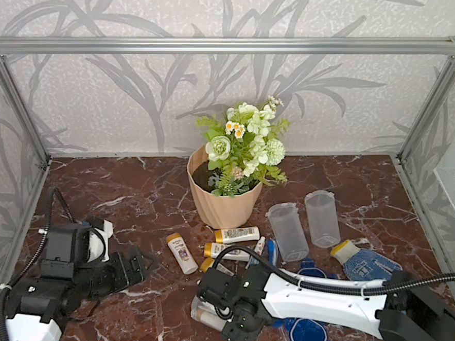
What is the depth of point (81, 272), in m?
0.62
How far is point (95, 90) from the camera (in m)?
1.08
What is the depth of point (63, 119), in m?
1.16
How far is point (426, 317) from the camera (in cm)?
49.7
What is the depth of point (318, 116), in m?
1.17
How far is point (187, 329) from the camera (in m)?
0.88
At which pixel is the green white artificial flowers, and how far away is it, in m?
(249, 147), 0.861 m
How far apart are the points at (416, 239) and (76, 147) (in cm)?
106.2
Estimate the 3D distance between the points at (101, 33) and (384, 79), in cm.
77.8
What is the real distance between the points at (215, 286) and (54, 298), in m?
0.27
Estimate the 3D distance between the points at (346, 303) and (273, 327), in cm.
41.1
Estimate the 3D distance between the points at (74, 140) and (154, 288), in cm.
58.2
